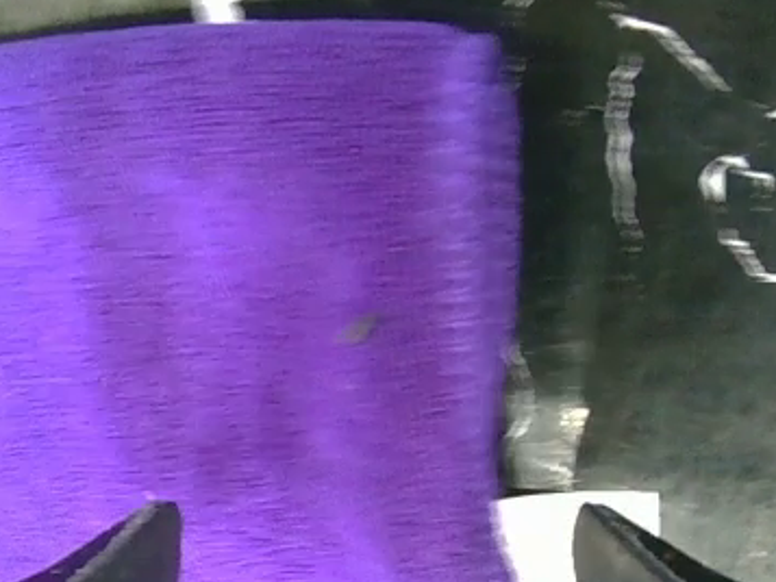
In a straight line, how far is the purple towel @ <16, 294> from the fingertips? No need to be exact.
3in.
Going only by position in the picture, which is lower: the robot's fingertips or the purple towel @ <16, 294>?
The robot's fingertips.
